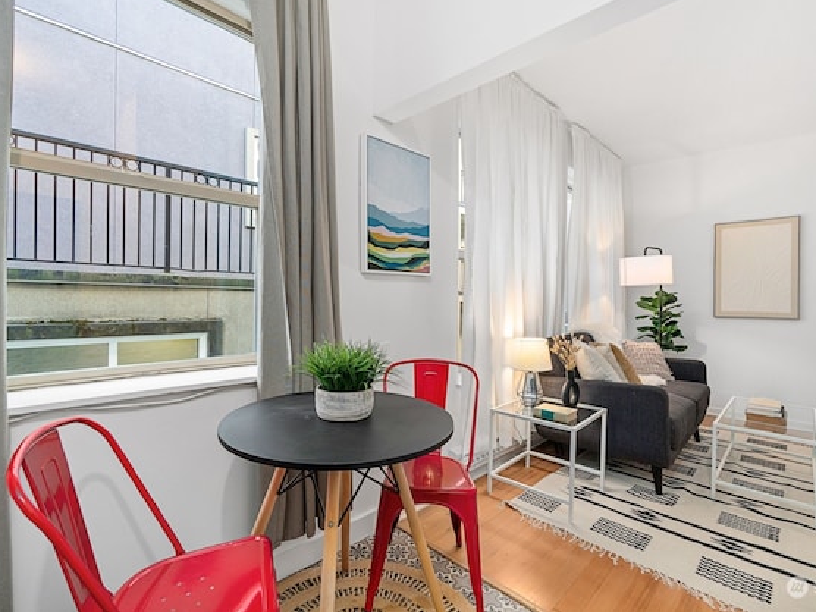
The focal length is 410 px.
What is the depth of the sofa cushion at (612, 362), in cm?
298.2
